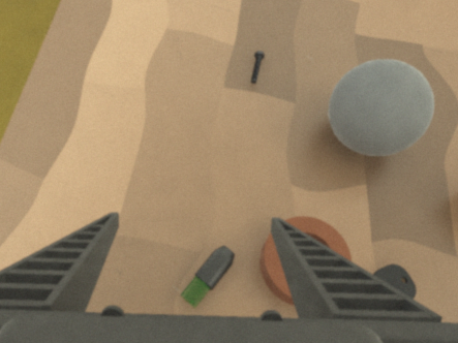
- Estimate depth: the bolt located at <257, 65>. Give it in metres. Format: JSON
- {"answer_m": 0.323}
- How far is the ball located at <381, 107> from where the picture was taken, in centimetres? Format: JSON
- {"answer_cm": 24.6}
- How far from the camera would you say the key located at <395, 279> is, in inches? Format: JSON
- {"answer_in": 10.1}
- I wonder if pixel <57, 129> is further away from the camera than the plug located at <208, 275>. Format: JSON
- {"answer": true}
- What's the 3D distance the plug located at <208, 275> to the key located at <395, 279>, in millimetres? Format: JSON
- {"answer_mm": 121}
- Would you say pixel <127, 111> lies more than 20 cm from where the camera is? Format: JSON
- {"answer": true}
